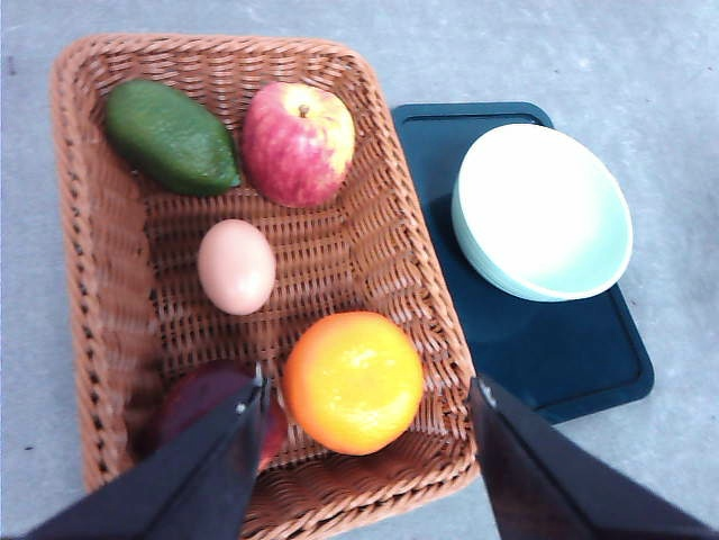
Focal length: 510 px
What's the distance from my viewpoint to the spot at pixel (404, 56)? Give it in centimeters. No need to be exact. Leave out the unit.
46
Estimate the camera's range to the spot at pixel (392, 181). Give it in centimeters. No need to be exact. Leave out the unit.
33
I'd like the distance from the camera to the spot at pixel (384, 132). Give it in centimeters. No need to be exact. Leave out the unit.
34
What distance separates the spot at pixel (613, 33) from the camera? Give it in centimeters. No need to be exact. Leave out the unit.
57
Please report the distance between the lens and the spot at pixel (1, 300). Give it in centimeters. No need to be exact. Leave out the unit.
29
